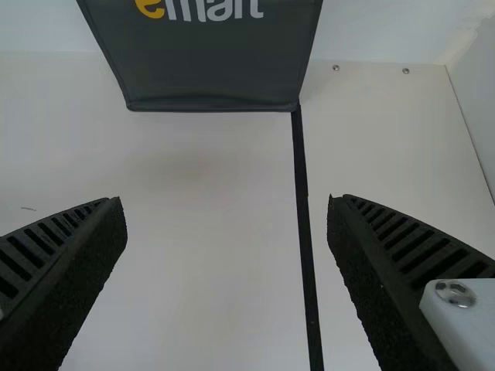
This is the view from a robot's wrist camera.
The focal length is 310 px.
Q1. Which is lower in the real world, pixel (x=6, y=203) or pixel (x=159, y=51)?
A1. pixel (x=6, y=203)

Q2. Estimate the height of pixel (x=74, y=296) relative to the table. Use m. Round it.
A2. ~0.34 m

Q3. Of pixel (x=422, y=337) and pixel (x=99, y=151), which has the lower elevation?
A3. pixel (x=99, y=151)

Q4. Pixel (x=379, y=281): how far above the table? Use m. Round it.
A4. ~0.36 m

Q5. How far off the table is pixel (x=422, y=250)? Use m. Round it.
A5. ~0.36 m

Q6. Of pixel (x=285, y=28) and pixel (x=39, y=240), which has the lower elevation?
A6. pixel (x=285, y=28)

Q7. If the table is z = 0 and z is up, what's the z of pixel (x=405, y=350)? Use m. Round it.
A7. ~0.36 m

